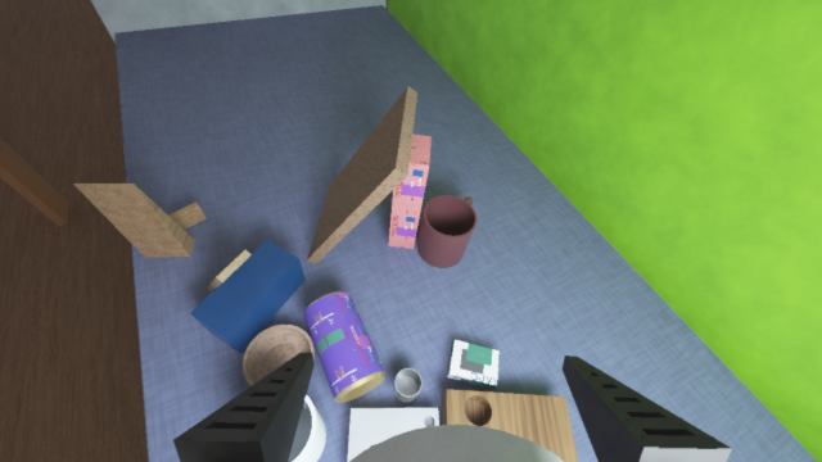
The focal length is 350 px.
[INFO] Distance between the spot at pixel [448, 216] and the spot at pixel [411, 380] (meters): 0.259
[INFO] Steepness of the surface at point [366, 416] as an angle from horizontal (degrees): 0
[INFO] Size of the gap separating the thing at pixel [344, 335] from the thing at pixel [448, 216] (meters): 0.138
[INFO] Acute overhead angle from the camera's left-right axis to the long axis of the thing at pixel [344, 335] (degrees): 62
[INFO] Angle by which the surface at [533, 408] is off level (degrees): 0
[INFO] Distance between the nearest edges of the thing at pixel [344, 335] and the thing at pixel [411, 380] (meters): 0.013
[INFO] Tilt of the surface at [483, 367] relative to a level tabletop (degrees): 0
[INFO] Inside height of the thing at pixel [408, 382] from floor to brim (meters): 0.034
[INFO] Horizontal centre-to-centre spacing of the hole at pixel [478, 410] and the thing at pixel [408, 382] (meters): 0.088
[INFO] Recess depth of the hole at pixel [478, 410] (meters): 0.025
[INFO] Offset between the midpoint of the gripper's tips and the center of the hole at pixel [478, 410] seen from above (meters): 0.108
